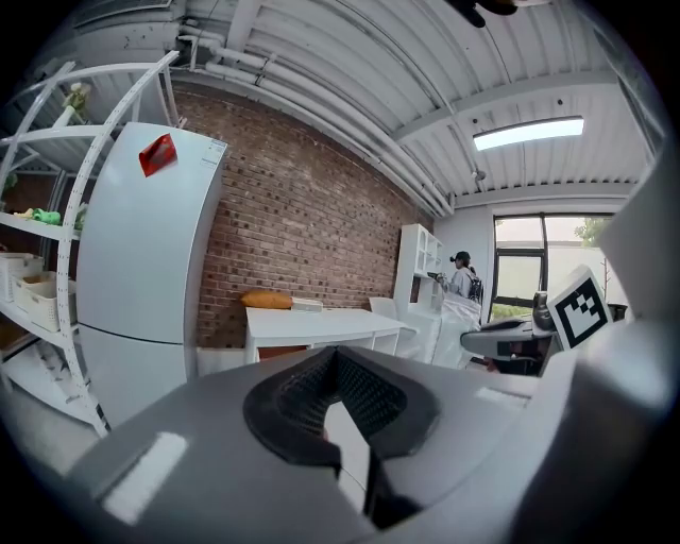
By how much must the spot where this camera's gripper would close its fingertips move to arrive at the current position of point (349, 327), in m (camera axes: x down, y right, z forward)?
(0.334, 0.065, 0.900)

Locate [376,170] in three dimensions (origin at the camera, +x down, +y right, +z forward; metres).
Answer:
(-1.328, 0.524, 1.935)

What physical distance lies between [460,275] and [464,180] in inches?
66.88

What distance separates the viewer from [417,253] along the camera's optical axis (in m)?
1.94

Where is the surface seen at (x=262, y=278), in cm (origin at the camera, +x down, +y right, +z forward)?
(8.0, -58.9, 119.3)

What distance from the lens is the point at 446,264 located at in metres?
2.75

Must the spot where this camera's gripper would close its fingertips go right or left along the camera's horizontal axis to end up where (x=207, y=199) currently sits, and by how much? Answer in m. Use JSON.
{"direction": "left", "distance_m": 0.555}

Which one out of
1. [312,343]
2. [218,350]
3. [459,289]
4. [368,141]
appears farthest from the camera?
[459,289]

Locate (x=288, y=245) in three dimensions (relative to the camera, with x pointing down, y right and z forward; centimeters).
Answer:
(-19.2, -41.4, 130.5)

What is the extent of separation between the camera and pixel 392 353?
130.2cm

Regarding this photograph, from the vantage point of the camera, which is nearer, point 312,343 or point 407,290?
point 312,343

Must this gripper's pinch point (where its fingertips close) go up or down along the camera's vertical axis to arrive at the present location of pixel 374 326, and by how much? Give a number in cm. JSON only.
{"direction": "down", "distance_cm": 37.7}

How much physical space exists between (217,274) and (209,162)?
78.9 centimetres

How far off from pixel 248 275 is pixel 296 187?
33.91 inches

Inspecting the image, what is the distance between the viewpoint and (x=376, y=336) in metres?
1.15

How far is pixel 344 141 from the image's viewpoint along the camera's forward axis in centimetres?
153.9

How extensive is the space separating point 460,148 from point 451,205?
1.24 meters

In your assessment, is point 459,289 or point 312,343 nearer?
point 312,343

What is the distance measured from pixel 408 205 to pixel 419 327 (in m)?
1.89

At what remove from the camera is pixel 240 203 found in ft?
3.46

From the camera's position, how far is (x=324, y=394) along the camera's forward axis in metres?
0.09

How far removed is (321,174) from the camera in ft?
4.76

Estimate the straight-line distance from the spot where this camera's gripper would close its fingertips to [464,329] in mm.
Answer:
185

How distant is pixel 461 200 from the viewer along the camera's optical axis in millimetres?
2559

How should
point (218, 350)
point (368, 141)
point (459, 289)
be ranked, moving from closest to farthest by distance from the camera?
point (218, 350) < point (368, 141) < point (459, 289)

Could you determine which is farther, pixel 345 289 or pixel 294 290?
pixel 345 289

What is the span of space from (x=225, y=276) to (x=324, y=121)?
64.74 inches
